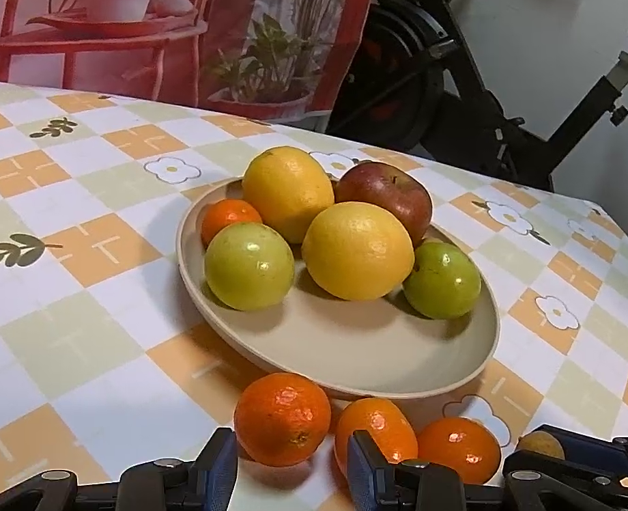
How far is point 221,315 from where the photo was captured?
0.262 m

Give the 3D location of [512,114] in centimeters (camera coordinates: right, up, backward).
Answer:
(60.2, 44.2, -144.0)

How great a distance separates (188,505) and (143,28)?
3.043ft

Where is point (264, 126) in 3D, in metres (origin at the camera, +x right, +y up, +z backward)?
(-0.049, 0.131, -0.503)

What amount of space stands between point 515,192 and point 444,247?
0.312 metres

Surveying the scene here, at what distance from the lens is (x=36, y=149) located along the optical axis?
1.177ft

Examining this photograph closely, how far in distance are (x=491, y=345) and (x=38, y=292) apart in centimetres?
25.2

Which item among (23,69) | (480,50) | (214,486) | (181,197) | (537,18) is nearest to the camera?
(214,486)

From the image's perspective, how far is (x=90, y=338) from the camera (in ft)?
0.762

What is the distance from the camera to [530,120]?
1.415 m

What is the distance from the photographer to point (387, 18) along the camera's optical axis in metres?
1.307

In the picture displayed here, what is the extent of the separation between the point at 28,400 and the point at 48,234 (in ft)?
0.407

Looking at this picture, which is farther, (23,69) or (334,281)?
(23,69)

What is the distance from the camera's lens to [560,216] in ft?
1.814

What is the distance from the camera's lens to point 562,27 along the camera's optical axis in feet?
4.143

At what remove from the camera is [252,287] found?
10.01 inches

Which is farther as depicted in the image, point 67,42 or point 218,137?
point 67,42
